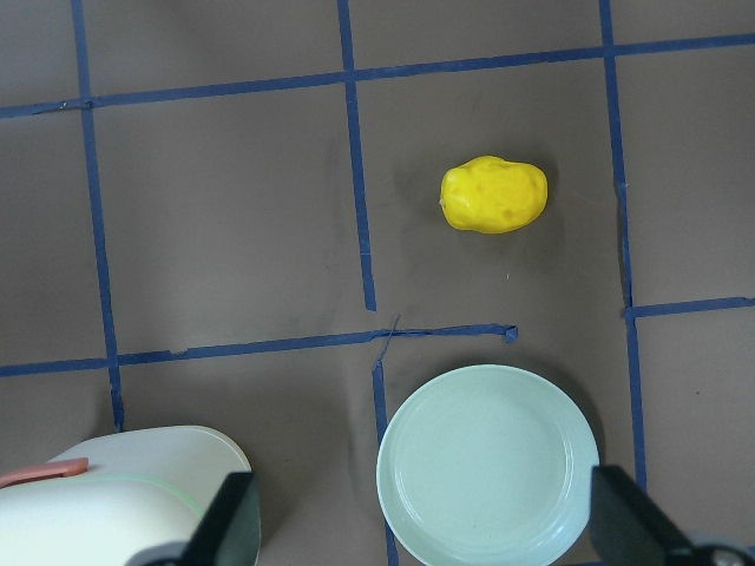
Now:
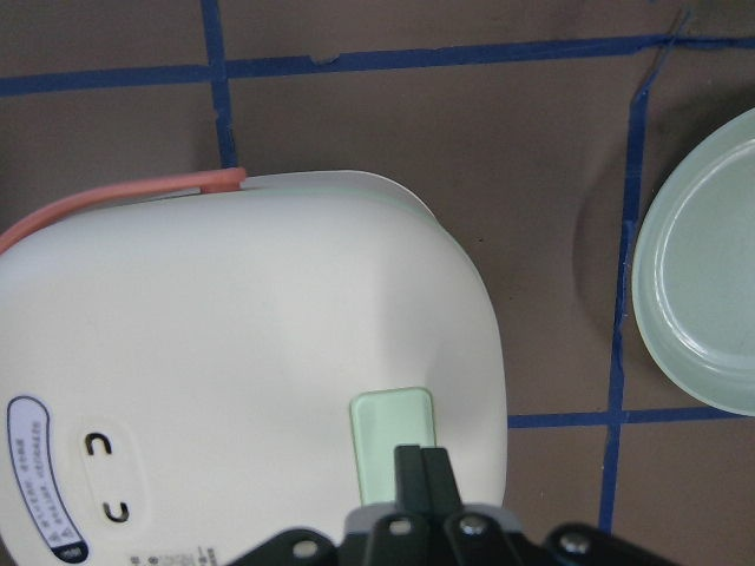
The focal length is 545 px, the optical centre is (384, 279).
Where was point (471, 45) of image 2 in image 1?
[268, 341]
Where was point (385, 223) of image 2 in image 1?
[143, 498]
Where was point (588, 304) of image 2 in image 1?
[364, 502]
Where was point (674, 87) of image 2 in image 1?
[397, 360]
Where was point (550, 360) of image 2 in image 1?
[343, 543]
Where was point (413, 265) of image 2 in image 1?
[156, 520]
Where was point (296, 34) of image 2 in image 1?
[161, 339]
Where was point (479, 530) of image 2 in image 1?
on the gripper
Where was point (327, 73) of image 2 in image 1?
[180, 360]
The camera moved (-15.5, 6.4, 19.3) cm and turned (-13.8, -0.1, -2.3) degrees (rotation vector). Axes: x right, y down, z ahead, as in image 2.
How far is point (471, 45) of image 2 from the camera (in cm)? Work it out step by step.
In image 1: (268, 341)
Lens distortion: small
Corrected for the turn = (268, 341) rotated by (13.8, 0.1, 2.3) degrees = (269, 204)
Disparity in x = 269 − 471 = -202 px
Pixels from centre = 269 − 384 = -115 px
Depth = (focal length × move right − pixels from centre × move ahead) / disparity = (545 × (-15.5) − (-115) × 19.3) / (-202) = (-8447.5 − (-2219.5)) / (-202) = -6228 / (-202) = 30.8 cm
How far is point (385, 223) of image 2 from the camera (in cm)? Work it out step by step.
In image 1: (143, 498)
Lens distortion: small
Corrected for the turn = (143, 498) rotated by (13.8, 0.1, 2.3) degrees = (153, 347)
Disparity in x = 153 − 385 = -232 px
Pixels from centre = 153 − 384 = -231 px
Depth = (focal length × move right − pixels from centre × move ahead) / disparity = (545 × (-15.5) − (-231) × 19.3) / (-232) = (-8447.5 − (-4458.3)) / (-232) = -3989.2 / (-232) = 17.2 cm
